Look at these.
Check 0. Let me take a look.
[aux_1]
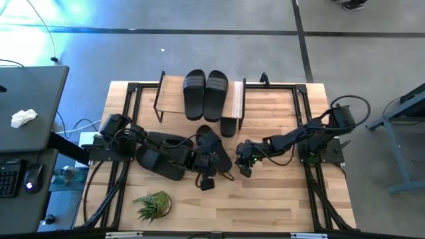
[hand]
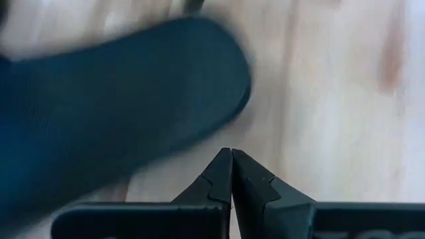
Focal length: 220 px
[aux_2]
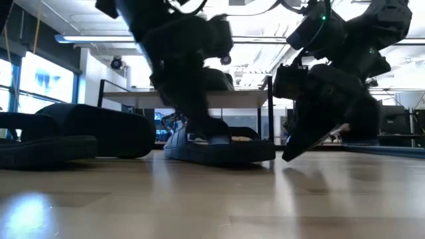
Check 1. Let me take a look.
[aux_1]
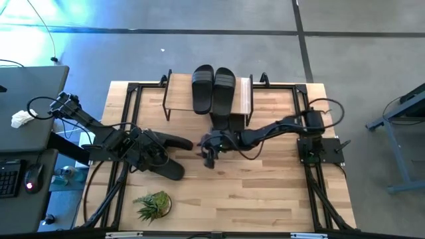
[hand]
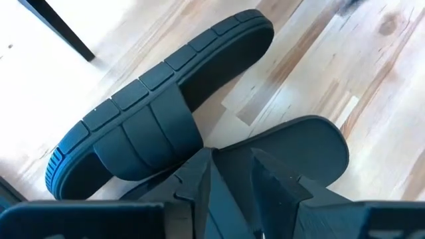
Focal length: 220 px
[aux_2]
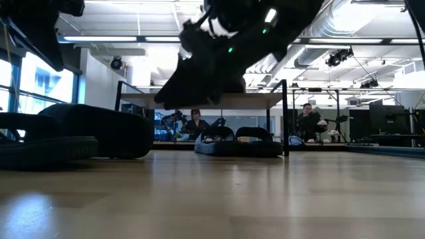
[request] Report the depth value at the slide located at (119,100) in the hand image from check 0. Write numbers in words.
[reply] One hundred forty-four millimetres
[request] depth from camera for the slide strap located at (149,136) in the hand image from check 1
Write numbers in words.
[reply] One hundred fifty-four millimetres
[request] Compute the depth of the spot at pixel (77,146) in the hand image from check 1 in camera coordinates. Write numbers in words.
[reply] One hundred forty-nine millimetres
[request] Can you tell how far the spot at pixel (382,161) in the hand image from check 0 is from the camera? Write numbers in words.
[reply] One hundred fifty millimetres
